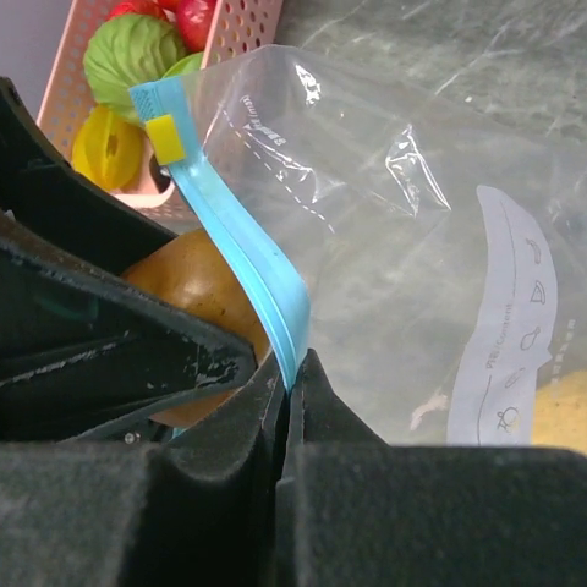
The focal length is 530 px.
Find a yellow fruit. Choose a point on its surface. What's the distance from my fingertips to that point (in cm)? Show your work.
Where the fingertips would meet: pixel (294, 357), depth ≈ 14.9 cm
Yellow fruit: pixel (109, 140), depth ≈ 51.4 cm
Forward = object depth - fingertip depth = 51.4 - 14.9 = 36.5 cm
Right of the fingertips ≈ -19.5 cm
Down from the fingertips ≈ -16.6 cm
Straight-line distance = √(forward² + right² + down²) = √(36.5² + (-19.5)² + (-16.6)²) = 44.6 cm
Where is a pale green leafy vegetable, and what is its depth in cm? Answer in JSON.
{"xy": [135, 49], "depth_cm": 45.4}
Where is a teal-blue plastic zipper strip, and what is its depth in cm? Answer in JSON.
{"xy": [268, 275], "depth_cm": 12.8}
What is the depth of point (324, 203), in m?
0.422
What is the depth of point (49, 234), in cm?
20.4
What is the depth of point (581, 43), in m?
0.356
